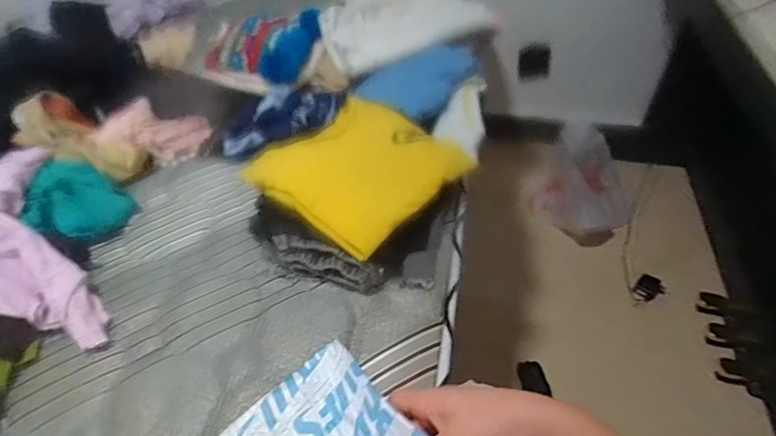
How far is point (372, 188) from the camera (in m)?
0.646
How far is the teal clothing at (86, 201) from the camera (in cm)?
71.1
